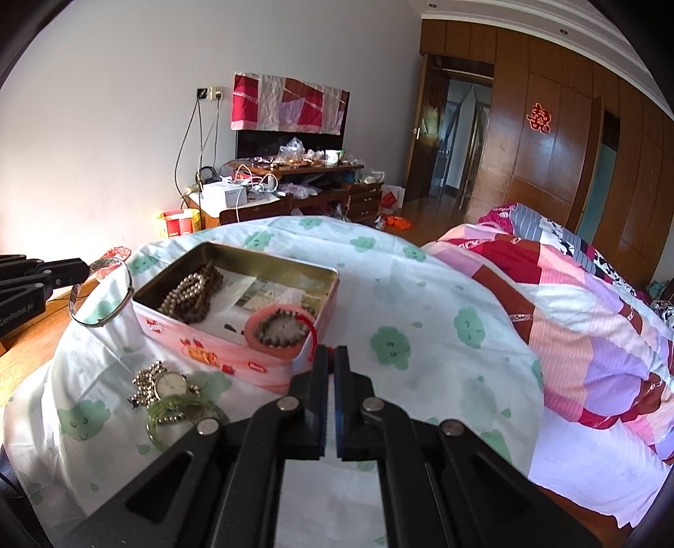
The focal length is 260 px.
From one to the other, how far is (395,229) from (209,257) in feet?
6.765

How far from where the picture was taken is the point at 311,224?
49.0 centimetres

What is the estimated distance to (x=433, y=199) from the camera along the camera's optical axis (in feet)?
12.103

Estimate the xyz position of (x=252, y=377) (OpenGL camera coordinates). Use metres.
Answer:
(-0.065, -0.075, -0.202)

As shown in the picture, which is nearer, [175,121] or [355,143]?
[175,121]

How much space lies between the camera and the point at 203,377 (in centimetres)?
20.4

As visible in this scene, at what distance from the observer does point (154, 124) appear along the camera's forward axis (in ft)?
3.032

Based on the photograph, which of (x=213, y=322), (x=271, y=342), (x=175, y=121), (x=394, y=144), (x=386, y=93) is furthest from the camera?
(x=394, y=144)

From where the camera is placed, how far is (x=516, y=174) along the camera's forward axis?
1.997 m

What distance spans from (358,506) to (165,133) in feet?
5.223

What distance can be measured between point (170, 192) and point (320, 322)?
145.2cm

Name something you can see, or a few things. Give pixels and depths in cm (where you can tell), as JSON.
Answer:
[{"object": "tin", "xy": [202, 352], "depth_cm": 20.6}, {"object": "white cloud-print cloth", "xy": [421, 304], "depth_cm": 33.1}, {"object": "green bangle", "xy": [169, 411]}, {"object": "watch", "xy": [169, 384], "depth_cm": 17.5}, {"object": "quilted bed", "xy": [590, 295]}, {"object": "bead bracelet", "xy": [280, 327]}]

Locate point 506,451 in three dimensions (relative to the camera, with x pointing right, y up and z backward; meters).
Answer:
(0.156, -0.143, -0.151)

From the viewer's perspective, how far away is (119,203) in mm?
1005

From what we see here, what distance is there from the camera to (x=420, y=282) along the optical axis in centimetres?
37.1

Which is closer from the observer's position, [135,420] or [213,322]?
[135,420]

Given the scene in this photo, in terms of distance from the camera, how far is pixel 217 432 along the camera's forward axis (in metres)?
0.062

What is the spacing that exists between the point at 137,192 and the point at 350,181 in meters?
1.404
